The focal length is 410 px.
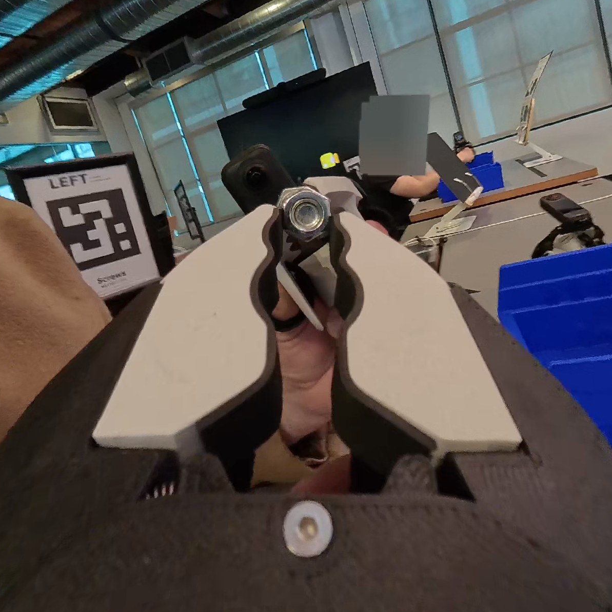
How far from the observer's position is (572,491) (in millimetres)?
63

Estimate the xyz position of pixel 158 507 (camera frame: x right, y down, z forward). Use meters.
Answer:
(-0.019, 0.024, 0.057)

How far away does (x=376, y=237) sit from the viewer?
111 mm

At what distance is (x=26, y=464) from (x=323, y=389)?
0.24 m

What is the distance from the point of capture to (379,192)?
7.740 ft

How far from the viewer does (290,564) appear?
0.174 ft

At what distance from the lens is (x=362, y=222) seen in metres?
0.12

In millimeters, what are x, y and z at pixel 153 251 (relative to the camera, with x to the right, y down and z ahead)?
(-351, -140, 943)

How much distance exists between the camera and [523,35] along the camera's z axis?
4002 mm

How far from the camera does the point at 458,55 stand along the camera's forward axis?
425.6 cm

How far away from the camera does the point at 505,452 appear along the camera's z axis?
0.221ft

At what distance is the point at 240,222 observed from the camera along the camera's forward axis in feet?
0.38

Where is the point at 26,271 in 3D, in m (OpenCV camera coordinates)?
(-0.210, -0.030, 0.311)
